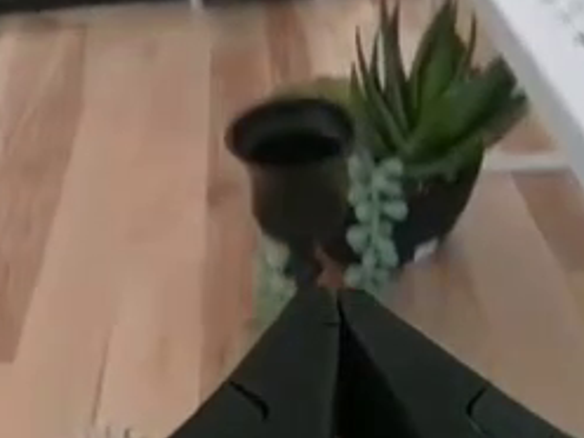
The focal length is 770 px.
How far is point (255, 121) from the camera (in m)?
0.188
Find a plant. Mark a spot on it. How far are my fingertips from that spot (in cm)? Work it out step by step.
Where the fingertips would meet: pixel (337, 320), depth ≈ 10.9 cm
Plant: pixel (436, 109), depth ≈ 31.9 cm
Ahead = object depth - fingertip depth = 31.9 - 10.9 = 21.0 cm
Right of the fingertips ≈ 6.2 cm
Down from the fingertips ≈ -5.2 cm
Total distance = √(ahead² + right² + down²) = √(21.0² + 6.2² + (-5.2)²) = 22.5 cm
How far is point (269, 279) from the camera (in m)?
0.345
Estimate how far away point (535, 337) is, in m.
0.339
